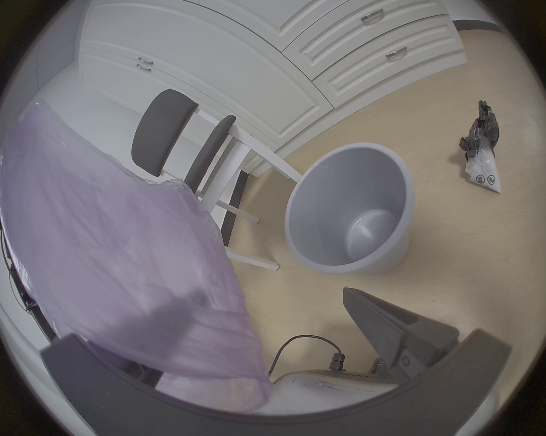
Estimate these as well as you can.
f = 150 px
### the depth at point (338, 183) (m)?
0.317 m

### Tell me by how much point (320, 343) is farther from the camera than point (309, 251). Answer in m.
0.066 m

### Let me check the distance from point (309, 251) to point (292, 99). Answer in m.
0.727 m

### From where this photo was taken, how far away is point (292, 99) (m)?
0.598 m

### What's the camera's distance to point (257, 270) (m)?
0.710 m

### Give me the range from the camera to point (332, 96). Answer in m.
0.542 m

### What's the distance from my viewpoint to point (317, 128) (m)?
0.736 m

